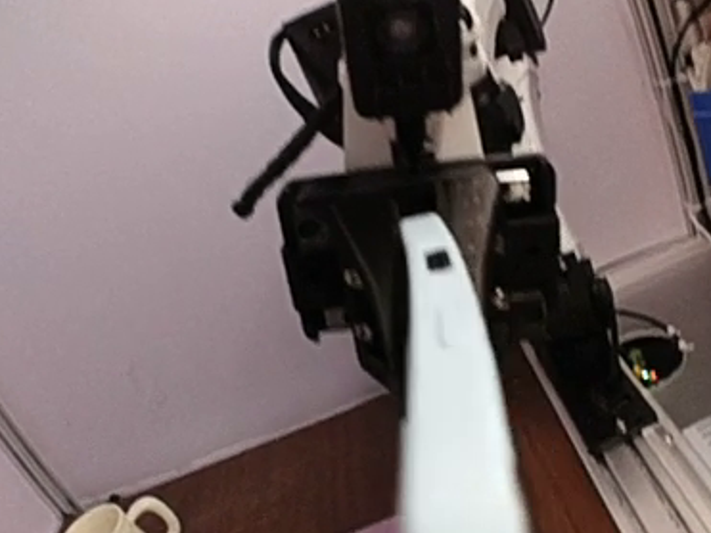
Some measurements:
Question: Okay, the spot at (589, 269) versus the spot at (131, 428): which one's closer to the camera?
Answer: spot at (589, 269)

Question: Estimate the camera's range to the spot at (401, 217). In millimeters, please. Roughly is fine. Just the number.
Answer: 214

Question: Which one's nearer, the spot at (424, 365) or the spot at (280, 466)?
Answer: spot at (424, 365)

Question: What's the range from the camera to the spot at (22, 229), in millimeters? Roughly is fine. Just the number.
Answer: 777

Question: the depth at the spot at (196, 526), in millimeters? Roughly is fine. Just the number.
Answer: 702

